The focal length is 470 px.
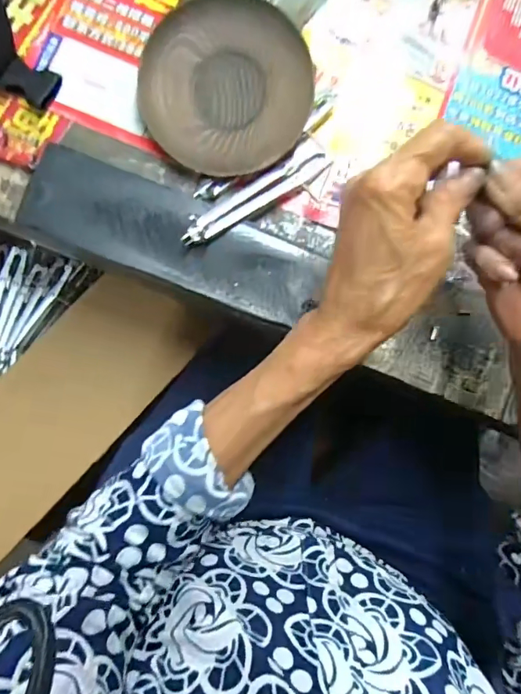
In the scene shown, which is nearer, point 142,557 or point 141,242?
point 142,557

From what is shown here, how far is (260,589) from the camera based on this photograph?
0.877ft

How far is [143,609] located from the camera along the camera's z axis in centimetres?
24.5

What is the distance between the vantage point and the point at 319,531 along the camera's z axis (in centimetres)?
38.7

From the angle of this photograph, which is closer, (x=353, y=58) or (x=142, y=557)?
(x=142, y=557)

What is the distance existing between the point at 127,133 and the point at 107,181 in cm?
4.5

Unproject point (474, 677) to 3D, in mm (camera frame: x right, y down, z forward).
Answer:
(120, 185, 257)

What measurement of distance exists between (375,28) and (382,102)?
0.063m

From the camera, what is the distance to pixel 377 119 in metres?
0.346

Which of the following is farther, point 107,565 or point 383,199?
point 107,565

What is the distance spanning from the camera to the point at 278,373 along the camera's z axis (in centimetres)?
23.2

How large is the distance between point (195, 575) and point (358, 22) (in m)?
0.407

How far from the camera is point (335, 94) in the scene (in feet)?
1.130

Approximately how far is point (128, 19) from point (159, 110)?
8.2cm

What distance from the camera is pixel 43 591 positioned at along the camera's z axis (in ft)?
0.716

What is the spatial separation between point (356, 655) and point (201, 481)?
12.1 centimetres

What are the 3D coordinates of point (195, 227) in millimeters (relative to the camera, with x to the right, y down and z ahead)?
(-42, -78, 303)

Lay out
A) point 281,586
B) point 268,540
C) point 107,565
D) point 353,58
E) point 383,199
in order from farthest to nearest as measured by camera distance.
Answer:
point 353,58 > point 268,540 > point 281,586 > point 107,565 > point 383,199

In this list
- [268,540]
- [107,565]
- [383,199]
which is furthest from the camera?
[268,540]

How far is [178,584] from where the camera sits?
26.8 cm

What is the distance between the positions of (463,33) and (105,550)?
43.6cm

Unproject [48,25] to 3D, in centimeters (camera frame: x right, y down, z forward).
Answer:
(-15.0, -22.7, 33.4)

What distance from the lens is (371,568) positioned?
0.309 m
